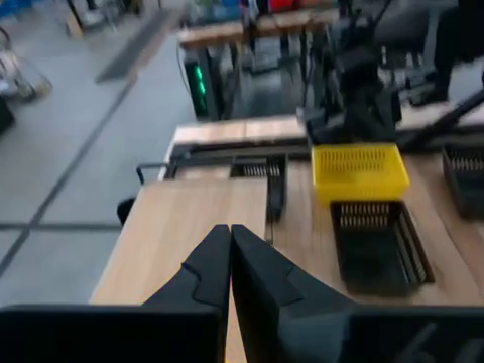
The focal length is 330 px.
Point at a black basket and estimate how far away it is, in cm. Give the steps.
Pixel: (384, 266)
Opposite edges: (375, 201), (389, 294)
Apparent size = sqrt((389 - 375)^2 + (294 - 201)^2) = 94 px
Real size: about 14.7 cm
Depth = focal length * real size / apparent size = 330 * 14.7 / 94 = 51.6 cm
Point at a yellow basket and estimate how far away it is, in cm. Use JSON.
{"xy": [359, 169], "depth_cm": 61.8}
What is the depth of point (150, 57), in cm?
402.6
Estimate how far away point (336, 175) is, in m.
0.621
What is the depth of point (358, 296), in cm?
47.0
